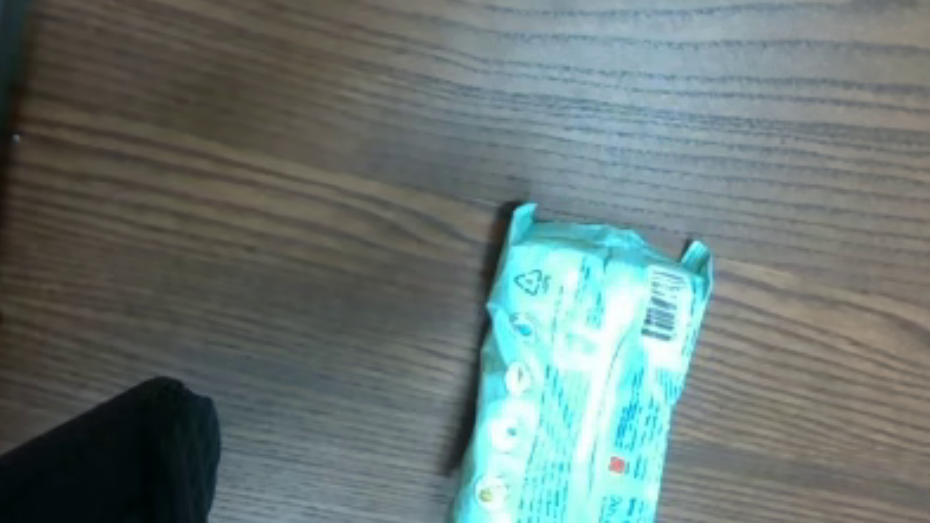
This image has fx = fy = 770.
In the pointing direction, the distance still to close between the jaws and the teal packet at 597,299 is 14.8 centimetres.
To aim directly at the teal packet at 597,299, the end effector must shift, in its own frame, down.
